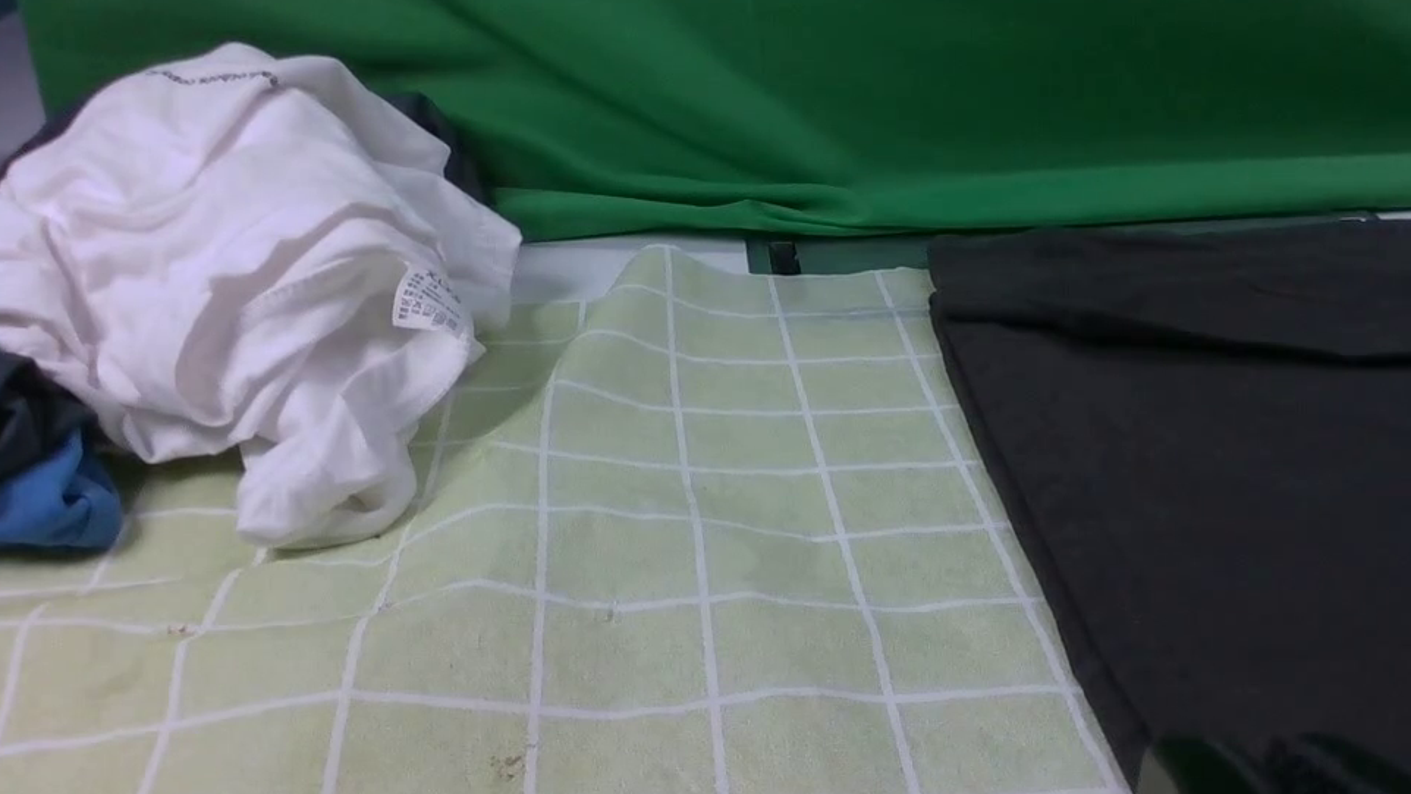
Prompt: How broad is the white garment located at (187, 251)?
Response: 16.7 centimeters

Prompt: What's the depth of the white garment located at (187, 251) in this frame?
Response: 44.3 centimeters

